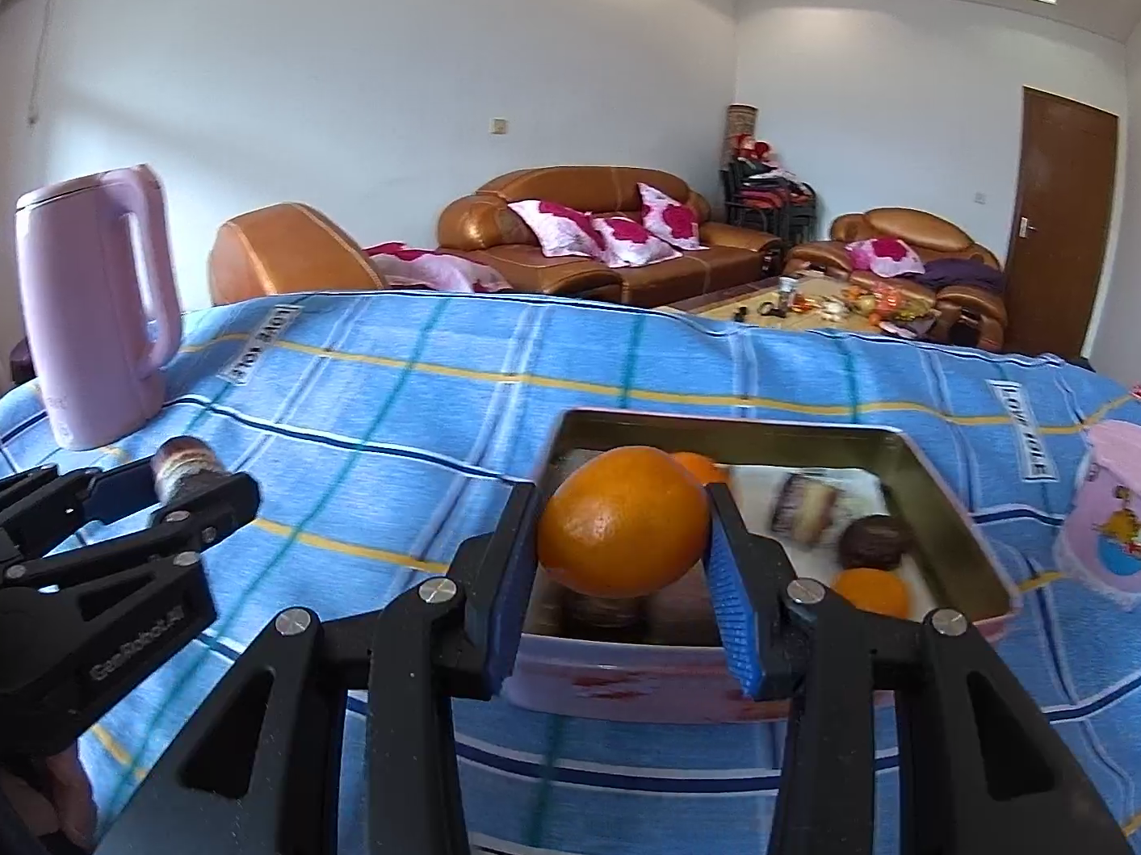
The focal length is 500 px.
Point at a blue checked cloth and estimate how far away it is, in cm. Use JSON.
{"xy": [383, 425], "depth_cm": 29.5}
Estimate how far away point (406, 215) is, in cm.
226.0
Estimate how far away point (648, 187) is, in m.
3.053
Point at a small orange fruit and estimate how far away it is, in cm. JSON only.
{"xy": [626, 523], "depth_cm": 9.7}
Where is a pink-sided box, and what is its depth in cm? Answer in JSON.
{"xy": [661, 669], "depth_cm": 12.7}
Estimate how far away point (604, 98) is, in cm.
295.2
